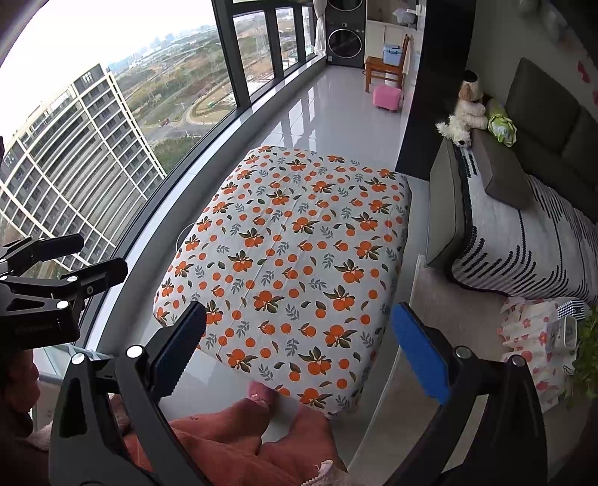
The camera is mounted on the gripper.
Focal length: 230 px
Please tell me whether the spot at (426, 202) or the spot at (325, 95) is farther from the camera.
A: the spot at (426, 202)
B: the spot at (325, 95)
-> B
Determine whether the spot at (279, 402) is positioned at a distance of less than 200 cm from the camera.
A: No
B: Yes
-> B
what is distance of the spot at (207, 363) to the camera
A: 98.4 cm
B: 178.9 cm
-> A
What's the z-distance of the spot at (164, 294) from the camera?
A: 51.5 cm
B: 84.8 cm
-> A
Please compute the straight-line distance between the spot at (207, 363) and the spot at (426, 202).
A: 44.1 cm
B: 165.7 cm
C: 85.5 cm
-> B
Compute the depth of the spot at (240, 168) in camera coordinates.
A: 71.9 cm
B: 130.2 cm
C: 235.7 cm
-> A
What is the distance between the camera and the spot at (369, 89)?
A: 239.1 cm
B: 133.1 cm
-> A
